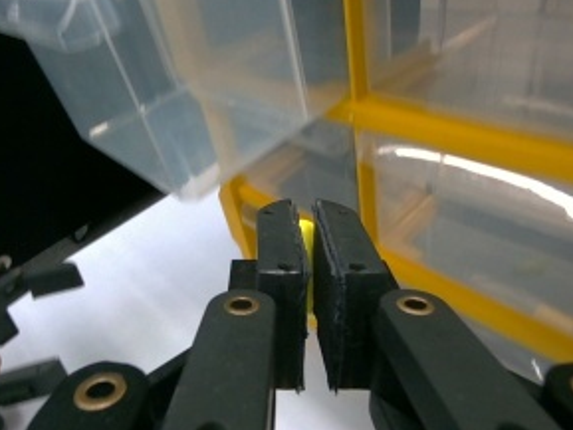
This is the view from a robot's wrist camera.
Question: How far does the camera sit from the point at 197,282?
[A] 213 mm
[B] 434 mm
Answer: [B]

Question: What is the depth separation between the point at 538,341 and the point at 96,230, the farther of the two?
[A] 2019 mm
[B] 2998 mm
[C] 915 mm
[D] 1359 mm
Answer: [D]

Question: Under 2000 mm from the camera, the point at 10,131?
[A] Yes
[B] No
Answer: [A]

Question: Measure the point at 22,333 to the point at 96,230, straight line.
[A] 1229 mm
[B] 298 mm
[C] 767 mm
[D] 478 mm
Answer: [A]

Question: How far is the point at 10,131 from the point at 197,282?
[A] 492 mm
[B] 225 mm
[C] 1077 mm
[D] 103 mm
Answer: [C]

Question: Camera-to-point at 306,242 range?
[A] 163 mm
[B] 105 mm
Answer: [B]

